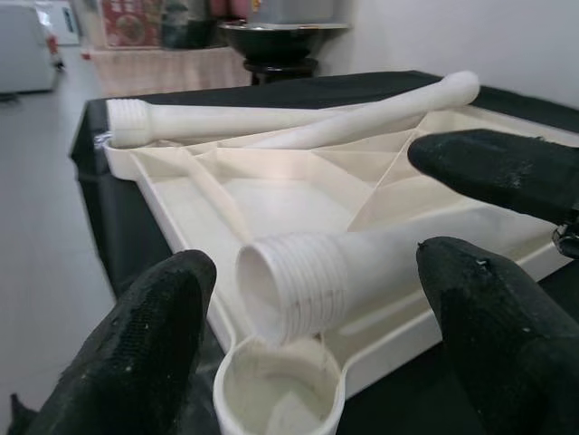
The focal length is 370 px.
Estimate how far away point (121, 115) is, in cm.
36.7
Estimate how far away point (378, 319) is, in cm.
20.2
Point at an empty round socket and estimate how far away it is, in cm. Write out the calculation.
Position in the image: (276, 398)
Edge pixels: (214, 386), (344, 386)
Size in the image = 344 − 214 = 130 px
Physical size ≈ 5.5 cm
Distance = focal length × physical size ÷ size in the image = 370 × 5.5 ÷ 130 = 15.7 cm
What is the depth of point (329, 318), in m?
0.165
